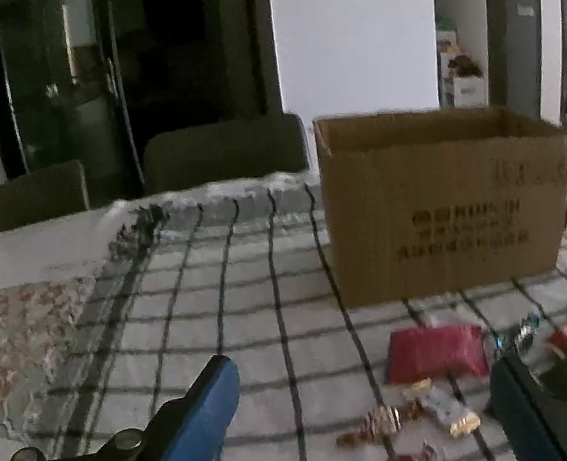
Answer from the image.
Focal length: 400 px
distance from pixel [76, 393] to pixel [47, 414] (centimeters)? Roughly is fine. 4 cm
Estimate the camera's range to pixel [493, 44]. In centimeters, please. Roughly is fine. 288 cm.
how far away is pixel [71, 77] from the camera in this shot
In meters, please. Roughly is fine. 1.51 m or so.
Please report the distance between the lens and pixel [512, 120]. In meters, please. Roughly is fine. The depth is 0.39 m.
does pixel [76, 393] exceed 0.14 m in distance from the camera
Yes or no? yes
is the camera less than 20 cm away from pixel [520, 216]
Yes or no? no
